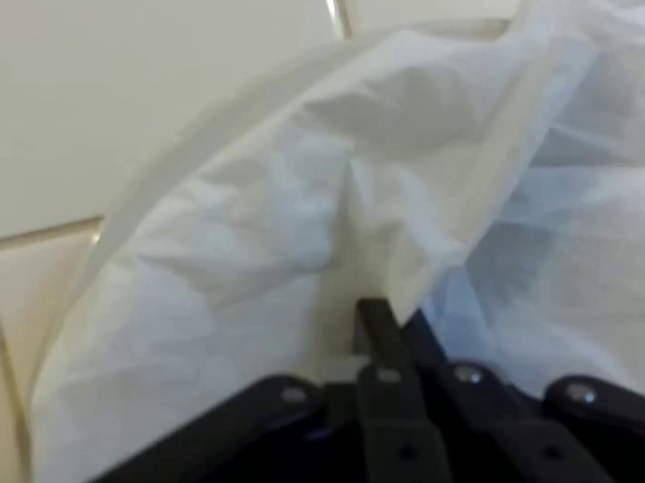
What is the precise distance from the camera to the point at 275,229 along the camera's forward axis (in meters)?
0.171

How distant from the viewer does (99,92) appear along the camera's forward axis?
182 mm

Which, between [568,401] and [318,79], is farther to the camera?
[318,79]

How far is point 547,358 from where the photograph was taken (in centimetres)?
17.9

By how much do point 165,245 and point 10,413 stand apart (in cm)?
6.8

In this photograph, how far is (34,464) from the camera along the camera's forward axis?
17.3cm

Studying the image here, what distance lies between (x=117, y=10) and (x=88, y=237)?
61 mm

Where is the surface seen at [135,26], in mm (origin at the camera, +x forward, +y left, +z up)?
(182, 50, 58)

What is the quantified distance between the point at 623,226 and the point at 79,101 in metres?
0.144

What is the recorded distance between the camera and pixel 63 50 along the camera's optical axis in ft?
0.595

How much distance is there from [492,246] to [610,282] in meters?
0.031

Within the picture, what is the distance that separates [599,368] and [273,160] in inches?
3.88

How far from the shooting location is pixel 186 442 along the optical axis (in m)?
0.104

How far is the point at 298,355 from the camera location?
0.179 metres

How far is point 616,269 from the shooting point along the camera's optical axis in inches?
7.01

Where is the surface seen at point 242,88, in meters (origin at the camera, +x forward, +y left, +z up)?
(0.183, 0.022, 0.041)

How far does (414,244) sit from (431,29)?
2.32 inches

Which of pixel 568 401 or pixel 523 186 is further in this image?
pixel 523 186

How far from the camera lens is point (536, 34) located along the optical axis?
171 mm

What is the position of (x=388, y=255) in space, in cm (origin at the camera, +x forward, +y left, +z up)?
(16.7, -1.6, -0.4)
